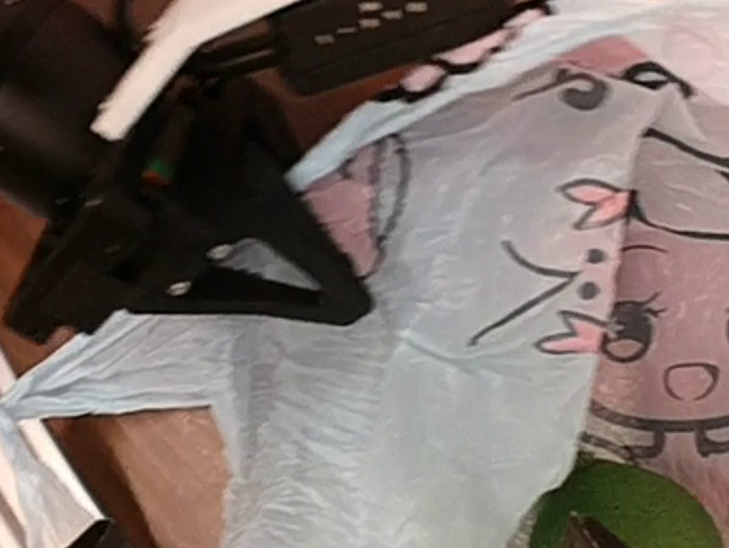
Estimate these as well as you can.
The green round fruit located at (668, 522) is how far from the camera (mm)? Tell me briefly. In camera coordinates, the green round fruit located at (668, 522) has a depth of 187 mm.
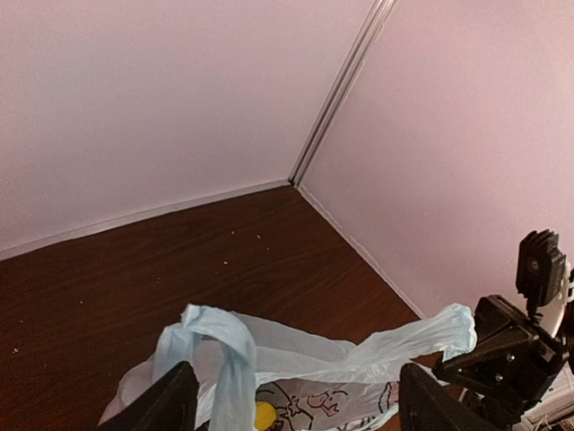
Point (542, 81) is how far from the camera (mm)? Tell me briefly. In camera coordinates, point (542, 81) has a depth of 412 mm.
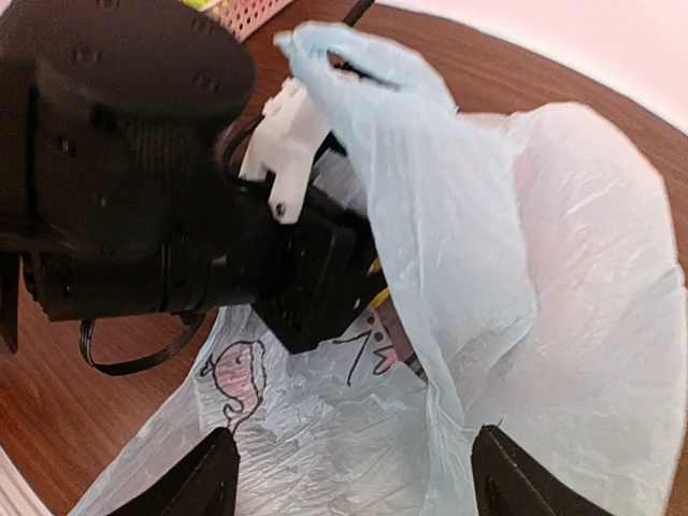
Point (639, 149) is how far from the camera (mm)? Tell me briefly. In camera coordinates, point (639, 149) has a depth of 304 mm.
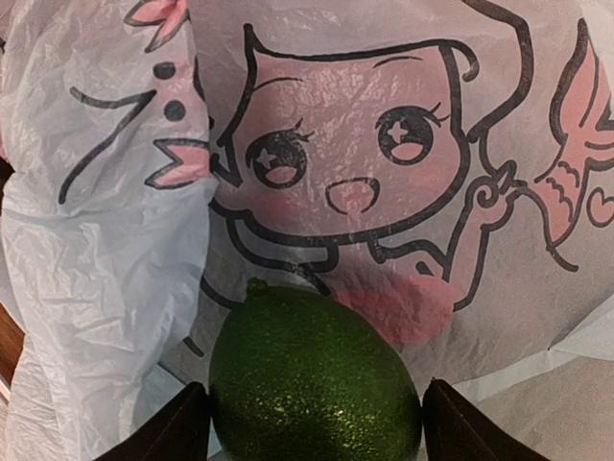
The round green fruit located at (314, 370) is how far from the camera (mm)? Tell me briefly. In camera coordinates, the round green fruit located at (314, 370) has a depth of 77 mm.
